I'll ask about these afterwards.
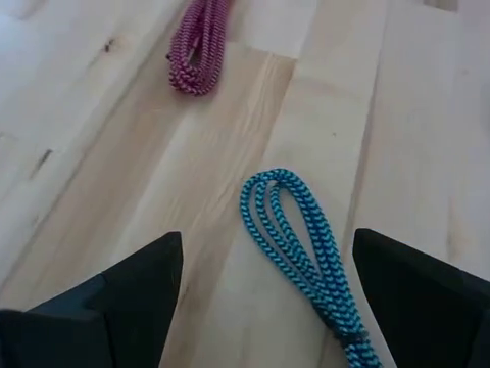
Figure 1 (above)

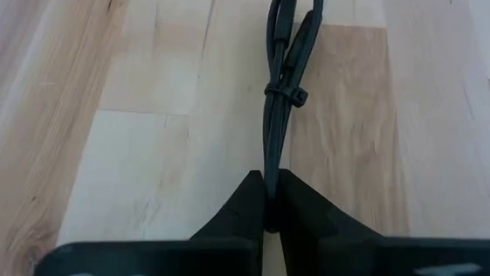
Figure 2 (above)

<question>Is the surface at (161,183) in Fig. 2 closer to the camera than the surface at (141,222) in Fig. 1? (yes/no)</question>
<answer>yes</answer>
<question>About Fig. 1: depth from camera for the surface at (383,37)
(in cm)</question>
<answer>20</answer>
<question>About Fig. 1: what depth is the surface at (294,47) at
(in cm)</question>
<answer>19</answer>
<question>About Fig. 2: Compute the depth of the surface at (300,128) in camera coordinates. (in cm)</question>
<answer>12</answer>
